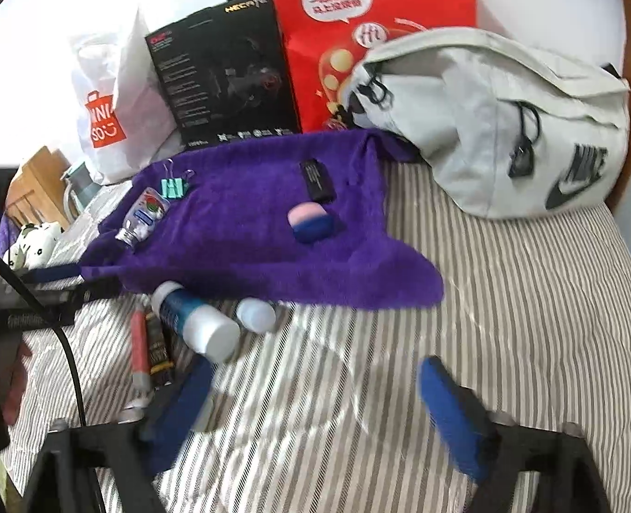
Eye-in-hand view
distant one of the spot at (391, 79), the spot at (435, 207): the spot at (435, 207)
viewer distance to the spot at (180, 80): 335 mm
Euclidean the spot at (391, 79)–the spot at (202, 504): 375 mm
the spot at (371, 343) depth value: 188 mm
